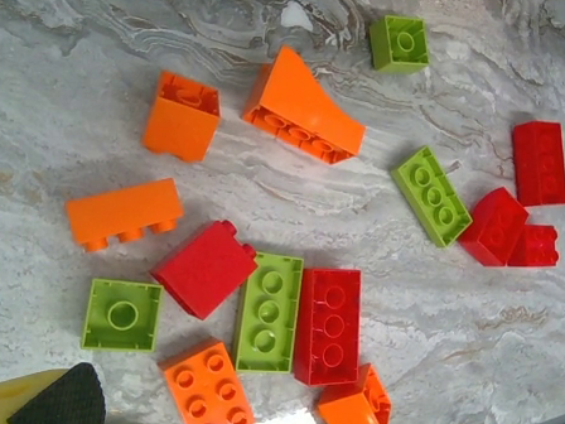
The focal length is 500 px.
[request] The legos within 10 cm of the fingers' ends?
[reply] No.
